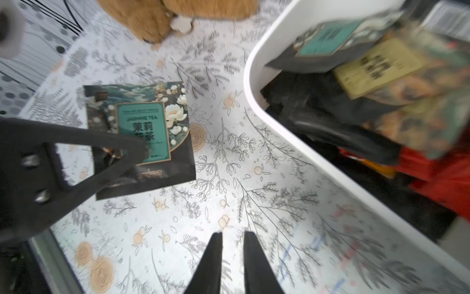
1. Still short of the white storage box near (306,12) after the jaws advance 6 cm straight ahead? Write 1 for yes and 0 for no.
1
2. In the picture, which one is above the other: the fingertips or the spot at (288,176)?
The spot at (288,176) appears above the fingertips in the picture.
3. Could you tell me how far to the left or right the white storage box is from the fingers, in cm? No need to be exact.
Close to 7 cm right.
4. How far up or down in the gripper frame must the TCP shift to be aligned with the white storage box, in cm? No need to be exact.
Approximately 13 cm up.
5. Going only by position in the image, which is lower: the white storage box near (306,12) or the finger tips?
The finger tips are lower in the image.
